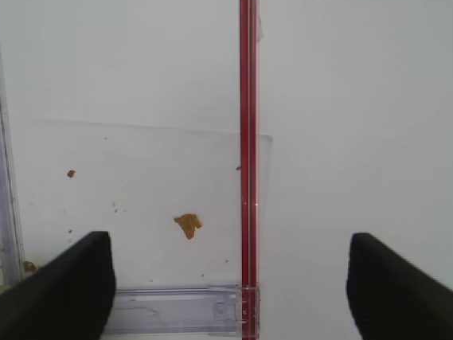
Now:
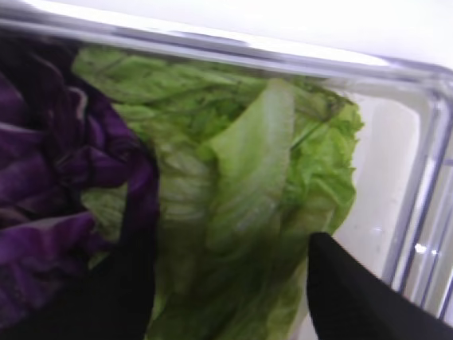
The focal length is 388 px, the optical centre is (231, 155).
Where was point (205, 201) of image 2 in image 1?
out of view
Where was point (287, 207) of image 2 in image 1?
out of view
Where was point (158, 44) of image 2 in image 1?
out of view
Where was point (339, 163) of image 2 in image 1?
out of view
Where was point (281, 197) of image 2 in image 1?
out of view
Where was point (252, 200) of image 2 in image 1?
out of view
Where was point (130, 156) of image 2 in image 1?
out of view
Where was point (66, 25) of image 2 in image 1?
out of view
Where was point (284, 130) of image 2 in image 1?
out of view
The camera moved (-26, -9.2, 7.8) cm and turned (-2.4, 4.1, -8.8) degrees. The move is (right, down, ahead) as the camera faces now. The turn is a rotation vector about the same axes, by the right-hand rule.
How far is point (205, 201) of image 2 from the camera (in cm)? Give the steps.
Same point in image 1: out of view, so can't triangulate
Depth ~ 11.5 cm
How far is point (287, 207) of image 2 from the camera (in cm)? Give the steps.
Same point in image 1: out of view, so can't triangulate
Depth ~ 11.9 cm
